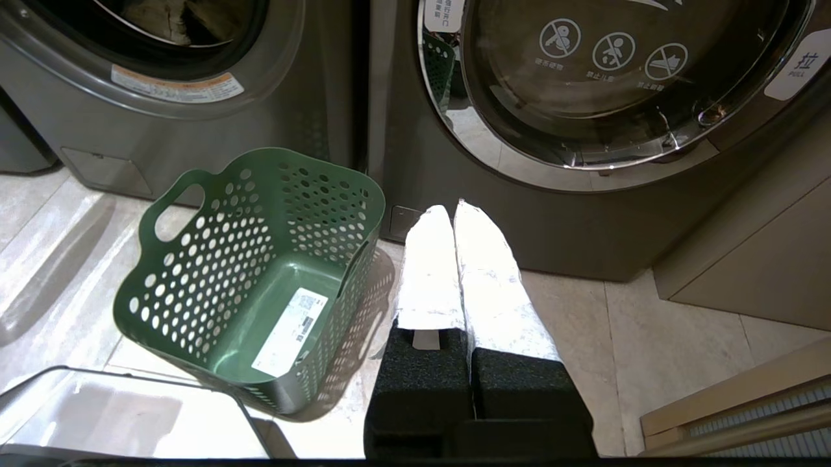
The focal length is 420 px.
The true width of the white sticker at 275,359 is 61 mm.
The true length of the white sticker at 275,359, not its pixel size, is 164 mm.
